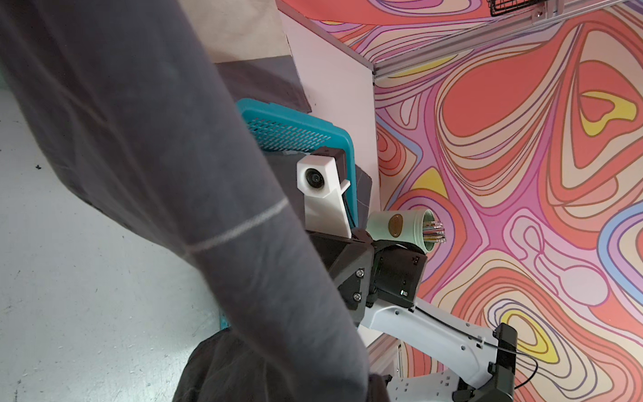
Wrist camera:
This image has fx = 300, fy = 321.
What is the depth value of the spot at pixel (x=379, y=370)?
~79.7 cm.
What is the depth value of the spot at pixel (x=377, y=15)?
~68.5 cm.
What is the depth value of the spot at pixel (x=587, y=265)?
~61.3 cm.
What is the depth value of the spot at pixel (x=109, y=291)?
~35.9 cm.
What is the depth value of the spot at pixel (x=355, y=83)?
~79.4 cm.
What is the depth value of the spot at pixel (x=611, y=127)?
~59.0 cm.
Depth estimate for the spot at pixel (x=456, y=81), please.
~79.3 cm.
What distance separates the spot at pixel (x=109, y=291) from the spot at pixel (x=456, y=81)?
~83.5 cm.
